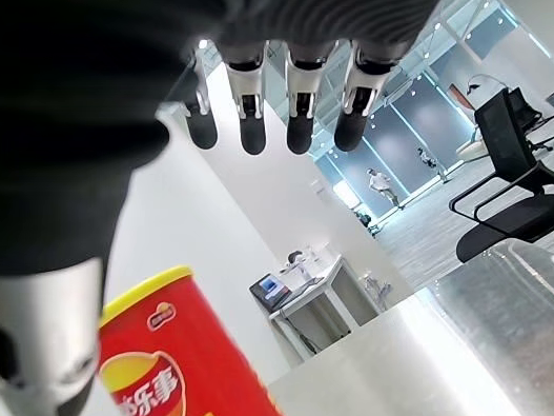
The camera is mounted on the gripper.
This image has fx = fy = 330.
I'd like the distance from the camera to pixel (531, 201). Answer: From the lens, pixel (531, 201) is about 1183 mm away.
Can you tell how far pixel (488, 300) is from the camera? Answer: The estimated depth of pixel (488, 300) from the camera is 373 mm.
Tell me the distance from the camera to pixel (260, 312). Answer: The depth at pixel (260, 312) is 1486 mm.
